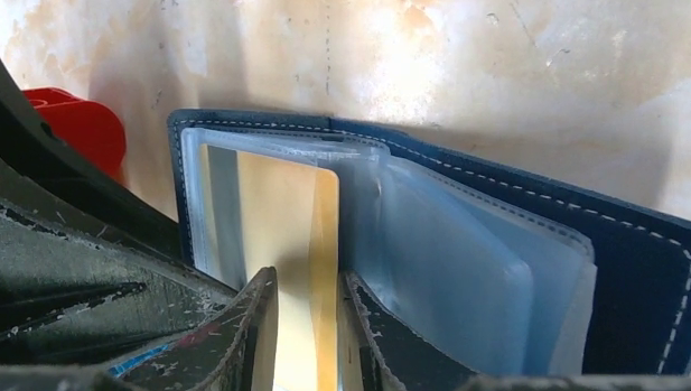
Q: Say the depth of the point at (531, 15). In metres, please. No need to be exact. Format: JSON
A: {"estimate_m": 0.11}
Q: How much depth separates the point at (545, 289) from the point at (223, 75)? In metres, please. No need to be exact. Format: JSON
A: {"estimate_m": 0.06}
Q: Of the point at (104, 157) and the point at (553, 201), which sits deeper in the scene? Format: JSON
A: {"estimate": "point at (104, 157)"}
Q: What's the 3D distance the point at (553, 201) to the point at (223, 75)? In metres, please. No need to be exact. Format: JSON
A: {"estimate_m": 0.11}
